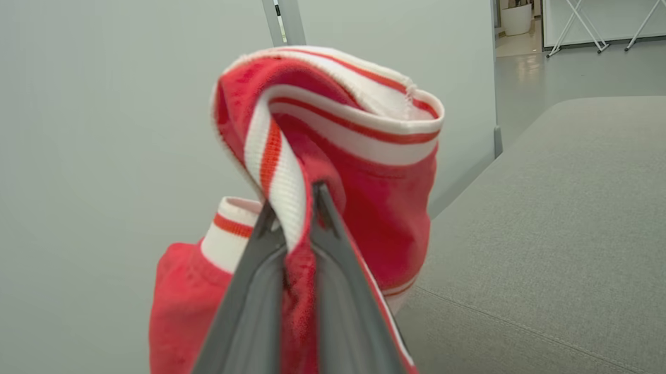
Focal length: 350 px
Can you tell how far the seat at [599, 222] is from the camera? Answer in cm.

60.8 cm.

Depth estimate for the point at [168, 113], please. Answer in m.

0.529 m.

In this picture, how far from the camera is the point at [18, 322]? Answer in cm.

42.5 cm.

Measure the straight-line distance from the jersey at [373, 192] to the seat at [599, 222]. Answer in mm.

644 mm.

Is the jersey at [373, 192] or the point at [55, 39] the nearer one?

The jersey at [373, 192].

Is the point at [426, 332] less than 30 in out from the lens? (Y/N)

Y.

